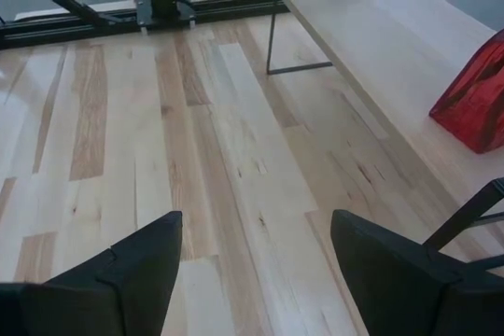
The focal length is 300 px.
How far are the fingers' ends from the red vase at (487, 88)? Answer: approx. 21.3 centimeters
